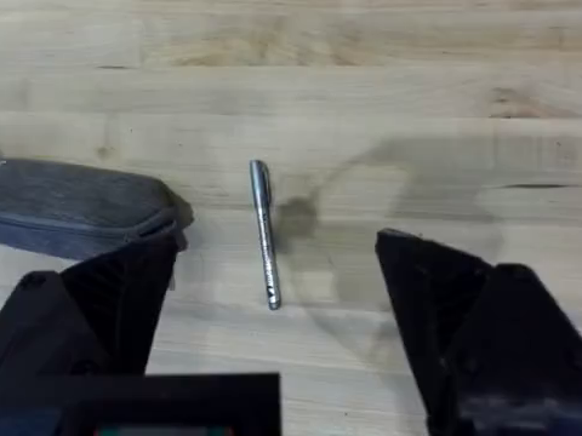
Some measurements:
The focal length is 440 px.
What depth does the camera see the surface at (344,405) at?
a. 43 cm
b. 81 cm
c. 22 cm
Answer: a
Find the distance between the surface at (523,178) and the camera.
a. 25 cm
b. 39 cm
c. 93 cm
d. 60 cm
Answer: b
For this image, is the camera closer to the pen seen at (264,233) or not, when compared with the bag seen at (50,208)?
a. No
b. Yes
Answer: a
Compute the depth of the surface at (227,251) in camera coordinates.
a. 43 cm
b. 78 cm
Answer: a
Could you work out the distance between the bag seen at (50,208) and the pen seen at (264,233)?
a. 12 cm
b. 18 cm
Answer: b
Guess how far the surface at (523,86) is from the lens.
a. 146 cm
b. 75 cm
c. 39 cm
Answer: c
How far is the surface at (190,369) from me, looking through this camera?
a. 23 cm
b. 11 cm
c. 88 cm
d. 44 cm
Answer: d
Please tell me the depth of the surface at (481,113) as seen from the camera.
a. 24 cm
b. 39 cm
c. 15 cm
d. 63 cm
Answer: b
